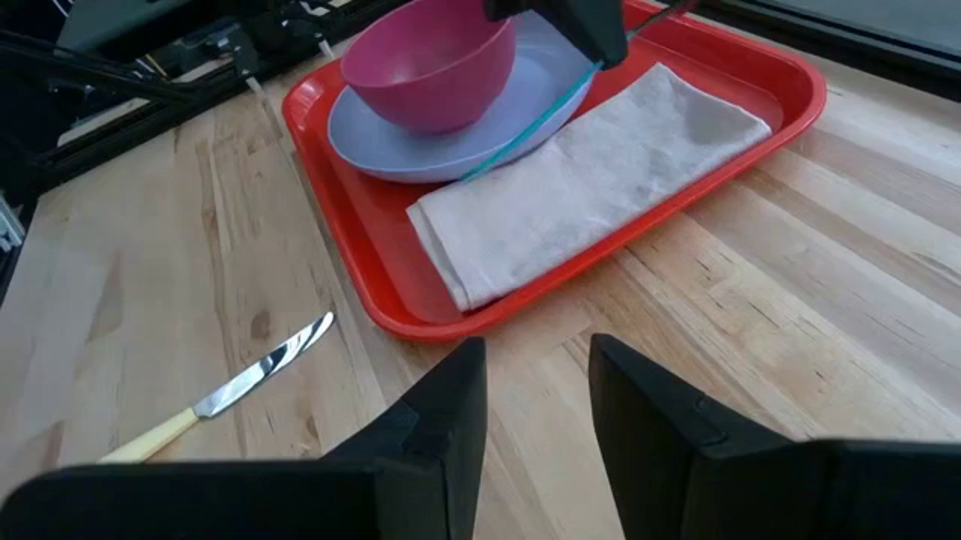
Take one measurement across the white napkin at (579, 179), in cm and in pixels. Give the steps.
Physical span ≈ 23.0 cm
Edges: (434, 262), (722, 100)
Span in pixels = √((722 − 434)² + (262 − 100)²) = 330 px
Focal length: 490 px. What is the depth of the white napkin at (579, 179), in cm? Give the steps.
Depth = focal length × physical span / span in pixels = 490 × 23.0 / 330 = 34.2 cm
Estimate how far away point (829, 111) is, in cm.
33.9
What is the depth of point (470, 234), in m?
0.341
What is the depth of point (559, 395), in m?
0.262
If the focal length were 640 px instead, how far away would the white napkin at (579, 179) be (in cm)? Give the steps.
Depth = focal length × physical span / span in pixels = 640 × 23.0 / 330 = 44.6 cm
